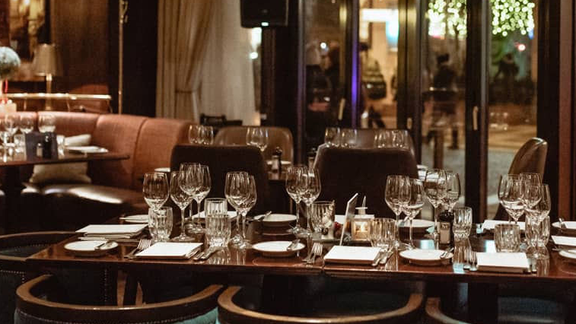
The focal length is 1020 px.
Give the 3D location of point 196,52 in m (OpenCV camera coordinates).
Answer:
(-0.77, -0.93, 8.73)

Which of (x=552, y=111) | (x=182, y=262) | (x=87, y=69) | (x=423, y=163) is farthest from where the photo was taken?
(x=87, y=69)

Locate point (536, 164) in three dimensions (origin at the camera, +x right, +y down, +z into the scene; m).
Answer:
(1.11, 0.01, 4.50)

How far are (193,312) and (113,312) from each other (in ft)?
0.80

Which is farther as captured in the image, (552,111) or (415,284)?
(552,111)

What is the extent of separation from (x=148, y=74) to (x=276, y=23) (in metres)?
1.57

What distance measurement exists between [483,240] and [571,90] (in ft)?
9.42

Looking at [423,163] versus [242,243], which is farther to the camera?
[423,163]

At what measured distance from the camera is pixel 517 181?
3464 millimetres

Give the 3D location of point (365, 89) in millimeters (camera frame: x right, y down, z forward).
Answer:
(602, -563, 7879)

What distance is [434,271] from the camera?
3091 millimetres

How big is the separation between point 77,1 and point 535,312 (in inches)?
244

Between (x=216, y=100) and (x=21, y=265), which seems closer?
(x=21, y=265)

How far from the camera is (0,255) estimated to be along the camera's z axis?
147 inches

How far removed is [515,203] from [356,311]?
32.4 inches

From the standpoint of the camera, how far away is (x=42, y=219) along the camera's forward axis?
752 cm

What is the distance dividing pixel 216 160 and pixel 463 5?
317cm

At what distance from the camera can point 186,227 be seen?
12.6 feet

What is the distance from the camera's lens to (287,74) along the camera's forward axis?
8.25 metres

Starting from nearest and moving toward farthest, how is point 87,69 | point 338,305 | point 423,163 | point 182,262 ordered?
1. point 182,262
2. point 338,305
3. point 423,163
4. point 87,69

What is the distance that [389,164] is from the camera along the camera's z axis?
432cm

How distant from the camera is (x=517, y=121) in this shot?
6917 mm

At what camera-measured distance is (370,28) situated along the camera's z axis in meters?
7.76
